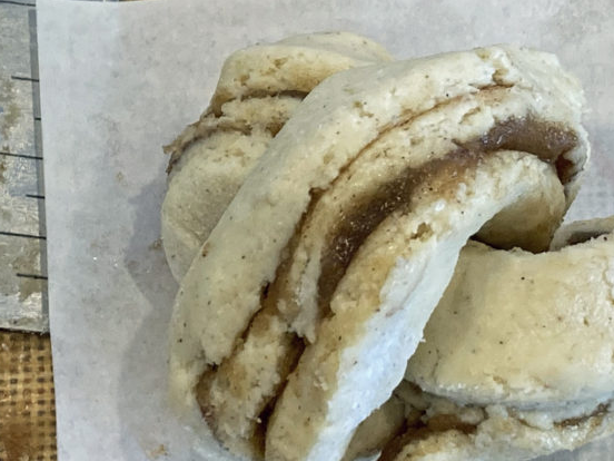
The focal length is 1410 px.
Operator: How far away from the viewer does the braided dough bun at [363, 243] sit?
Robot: 7.7 inches
